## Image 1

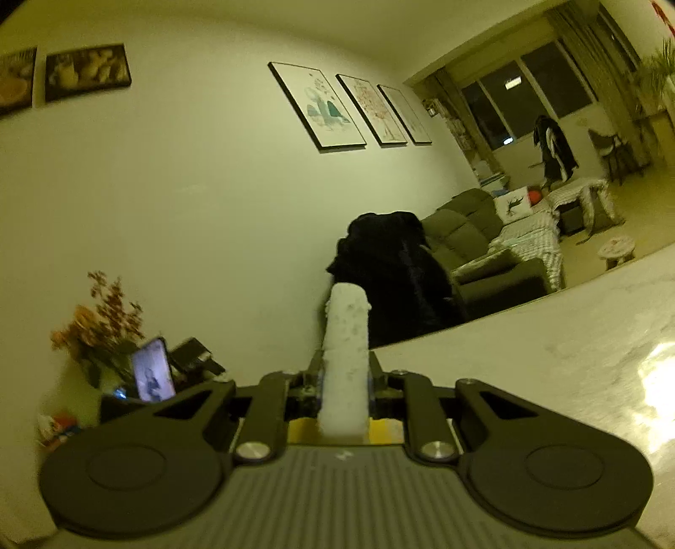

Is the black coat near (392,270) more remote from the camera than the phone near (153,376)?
yes
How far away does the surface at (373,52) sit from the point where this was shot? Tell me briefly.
From the lens, the surface at (373,52) is about 2.56m away.
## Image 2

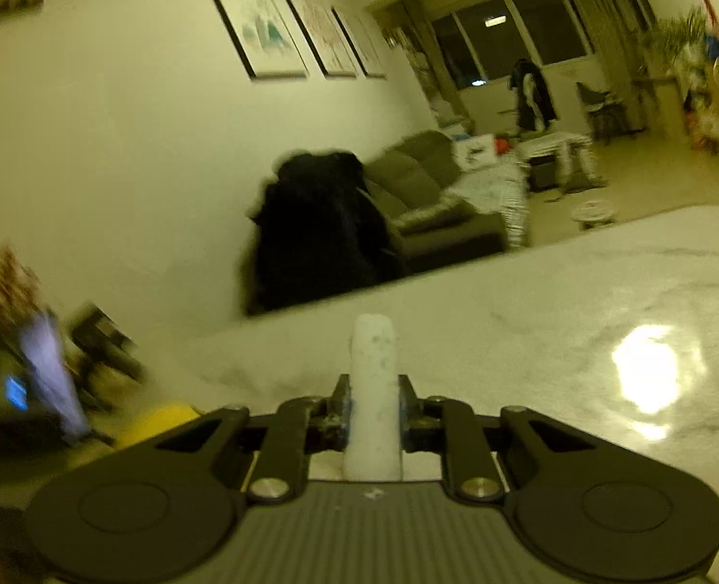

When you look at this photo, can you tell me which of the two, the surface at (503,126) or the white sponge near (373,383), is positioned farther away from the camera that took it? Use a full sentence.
Depth comparison of the surface at (503,126) and the white sponge near (373,383): the farther is the surface at (503,126).
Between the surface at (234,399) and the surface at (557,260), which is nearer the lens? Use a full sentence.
Checking the surface at (557,260) against the surface at (234,399), the one with less depth is the surface at (557,260).
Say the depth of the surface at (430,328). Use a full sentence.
From the viewpoint of this photo, the surface at (430,328) is 0.28m away.
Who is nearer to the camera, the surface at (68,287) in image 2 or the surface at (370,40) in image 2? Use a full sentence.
Comparing the surface at (68,287) in image 2 with the surface at (370,40) in image 2, the nearer to the camera is the surface at (68,287) in image 2.
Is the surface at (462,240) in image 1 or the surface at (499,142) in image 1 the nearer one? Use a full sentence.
Of the two, the surface at (462,240) in image 1 and the surface at (499,142) in image 1, the one nearest the camera is the surface at (462,240) in image 1.
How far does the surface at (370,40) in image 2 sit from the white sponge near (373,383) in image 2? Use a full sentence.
distance from the white sponge near (373,383) in image 2 to the surface at (370,40) in image 2 is roughly 3.31m
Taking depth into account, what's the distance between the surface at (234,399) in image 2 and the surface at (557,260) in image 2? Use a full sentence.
The surface at (234,399) in image 2 and the surface at (557,260) in image 2 sit about 0.33m from each other.
